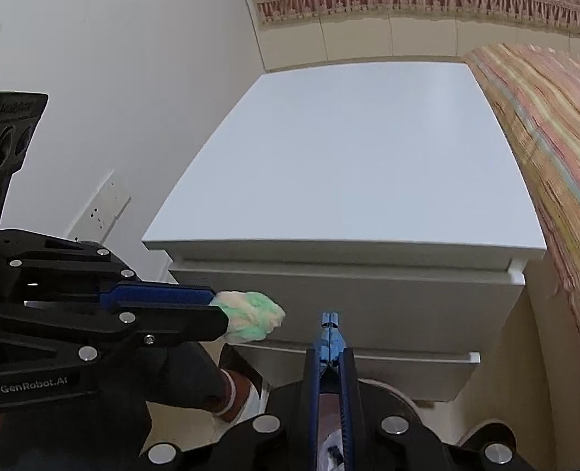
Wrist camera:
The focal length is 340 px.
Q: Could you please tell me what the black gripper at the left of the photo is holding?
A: A crumpled, pale green and whitish item
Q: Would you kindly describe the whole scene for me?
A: A piece of white furniture with a flat, empty top stands against a pale wall, with striped fabric to its right. A black gripper reaches in from the left with a crumpled pale item at its tip, and another pair of dark fingers points up from the bottom. A round, open container sits on the floor below the furniture.
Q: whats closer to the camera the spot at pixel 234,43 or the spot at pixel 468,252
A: The spot at pixel 468,252.
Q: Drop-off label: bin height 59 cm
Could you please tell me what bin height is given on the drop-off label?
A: The bin height given is 59 cm.
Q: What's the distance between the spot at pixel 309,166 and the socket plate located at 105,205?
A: ~58.4 cm.
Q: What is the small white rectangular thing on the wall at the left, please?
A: A wall socket plate
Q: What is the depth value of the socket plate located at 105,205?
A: ~69.2 cm.
